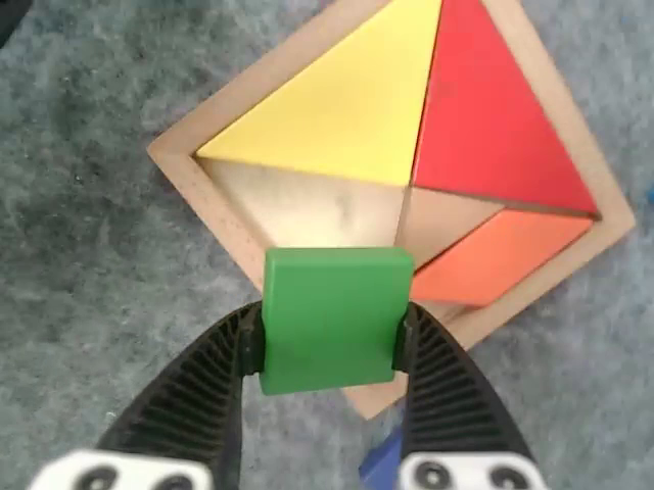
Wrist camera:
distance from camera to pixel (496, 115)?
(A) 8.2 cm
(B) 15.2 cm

B

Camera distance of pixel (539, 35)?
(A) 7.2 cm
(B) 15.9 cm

B

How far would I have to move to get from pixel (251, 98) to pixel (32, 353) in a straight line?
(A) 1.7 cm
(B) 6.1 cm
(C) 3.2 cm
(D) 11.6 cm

D

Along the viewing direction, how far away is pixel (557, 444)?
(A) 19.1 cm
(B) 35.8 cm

A

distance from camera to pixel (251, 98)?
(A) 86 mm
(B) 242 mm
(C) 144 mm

C

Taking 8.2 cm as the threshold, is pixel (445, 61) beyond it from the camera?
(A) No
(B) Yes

B

